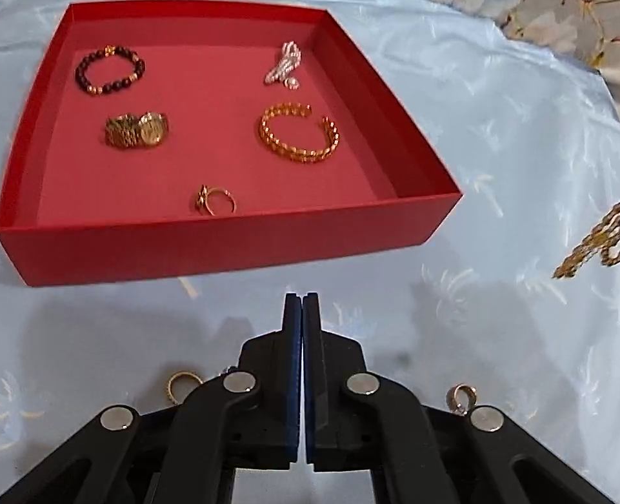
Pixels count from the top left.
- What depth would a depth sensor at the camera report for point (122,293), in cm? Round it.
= 18
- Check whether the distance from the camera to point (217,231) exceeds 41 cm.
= no
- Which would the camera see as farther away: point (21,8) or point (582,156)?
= point (582,156)
